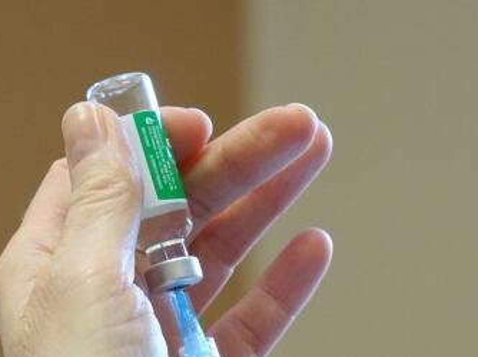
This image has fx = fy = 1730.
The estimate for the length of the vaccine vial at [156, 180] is 2 in.
